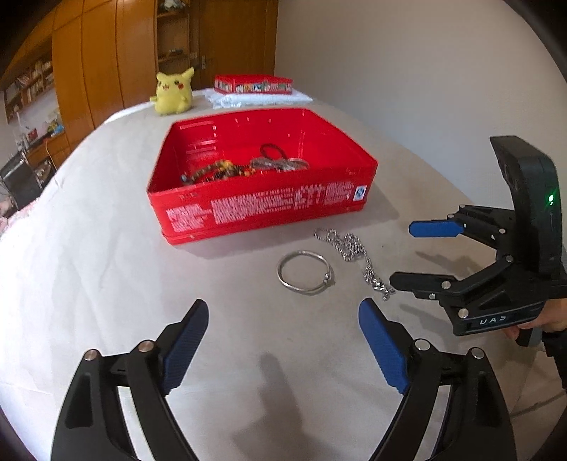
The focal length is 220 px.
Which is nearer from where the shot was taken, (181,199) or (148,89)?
(181,199)

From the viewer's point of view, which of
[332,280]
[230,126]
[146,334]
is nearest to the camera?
[146,334]

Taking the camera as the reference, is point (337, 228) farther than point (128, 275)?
Yes

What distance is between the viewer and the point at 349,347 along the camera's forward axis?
6.02 inches

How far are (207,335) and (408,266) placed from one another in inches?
8.32

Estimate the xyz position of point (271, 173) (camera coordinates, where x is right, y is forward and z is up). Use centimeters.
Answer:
(-1.1, 18.8, 6.1)

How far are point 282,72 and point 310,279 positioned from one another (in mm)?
2646

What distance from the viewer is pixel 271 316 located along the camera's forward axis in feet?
0.55

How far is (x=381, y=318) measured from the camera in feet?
0.29

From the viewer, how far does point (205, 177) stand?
0.29m

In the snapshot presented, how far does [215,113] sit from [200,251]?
0.51 m

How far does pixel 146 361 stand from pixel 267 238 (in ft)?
0.58

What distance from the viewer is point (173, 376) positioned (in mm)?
63

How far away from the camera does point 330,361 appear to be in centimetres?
14.5

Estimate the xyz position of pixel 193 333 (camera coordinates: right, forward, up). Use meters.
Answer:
(-0.043, 0.090, -0.044)

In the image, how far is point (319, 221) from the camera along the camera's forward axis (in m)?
0.25

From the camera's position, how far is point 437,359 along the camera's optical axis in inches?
2.20

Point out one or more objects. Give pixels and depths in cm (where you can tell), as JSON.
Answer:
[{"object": "small red box", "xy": [253, 84], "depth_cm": 60.2}, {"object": "yellow plush toy", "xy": [173, 92], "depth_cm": 48.1}, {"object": "silver chain necklace", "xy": [354, 251]}, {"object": "silver bangle", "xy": [304, 271]}, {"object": "red tin box", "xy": [258, 209], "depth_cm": 21.4}]
